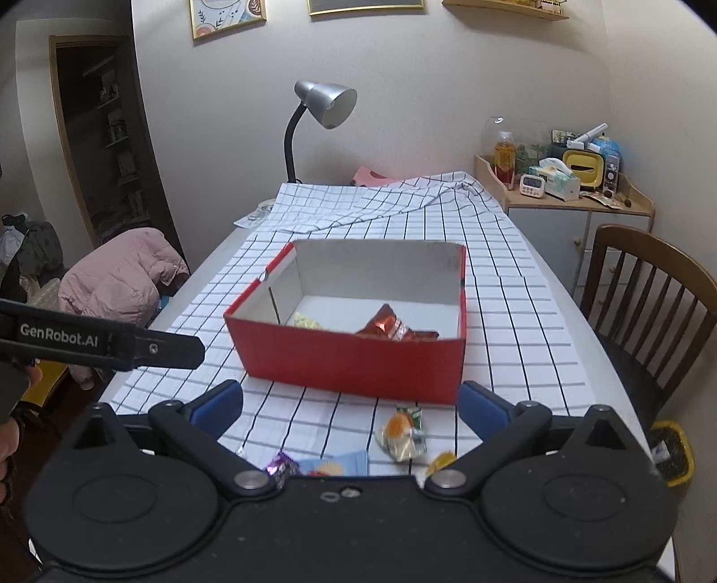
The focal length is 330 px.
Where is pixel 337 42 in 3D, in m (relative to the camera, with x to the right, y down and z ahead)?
(-0.045, -0.877, 0.866)

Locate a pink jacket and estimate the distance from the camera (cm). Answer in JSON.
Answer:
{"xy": [121, 273], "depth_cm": 94.7}

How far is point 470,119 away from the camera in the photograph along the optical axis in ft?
3.205

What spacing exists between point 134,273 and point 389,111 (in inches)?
40.52

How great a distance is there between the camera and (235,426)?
1.217 ft

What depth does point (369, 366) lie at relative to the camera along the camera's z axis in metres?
0.350

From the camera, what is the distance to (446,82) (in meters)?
0.914

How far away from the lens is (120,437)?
62mm

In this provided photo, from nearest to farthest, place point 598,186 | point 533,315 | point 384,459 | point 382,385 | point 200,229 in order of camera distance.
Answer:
point 384,459
point 382,385
point 533,315
point 598,186
point 200,229

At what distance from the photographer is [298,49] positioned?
0.883 metres

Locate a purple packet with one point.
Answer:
(282, 466)

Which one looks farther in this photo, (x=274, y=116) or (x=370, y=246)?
(x=274, y=116)

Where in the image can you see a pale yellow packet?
[304,320]

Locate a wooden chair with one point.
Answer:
(650, 304)

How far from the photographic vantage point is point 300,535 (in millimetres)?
43

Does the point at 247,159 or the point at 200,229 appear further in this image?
the point at 200,229

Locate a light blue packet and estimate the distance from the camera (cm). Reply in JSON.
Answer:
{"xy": [334, 463], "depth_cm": 30.3}

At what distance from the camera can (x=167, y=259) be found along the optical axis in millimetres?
1108

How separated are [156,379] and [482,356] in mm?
481

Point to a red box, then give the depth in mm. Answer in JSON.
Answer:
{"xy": [354, 365], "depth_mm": 355}

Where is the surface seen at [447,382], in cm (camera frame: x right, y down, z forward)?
(10.1, 8.2, 33.8)

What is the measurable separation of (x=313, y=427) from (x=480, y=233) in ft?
1.926

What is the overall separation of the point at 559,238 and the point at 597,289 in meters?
0.191
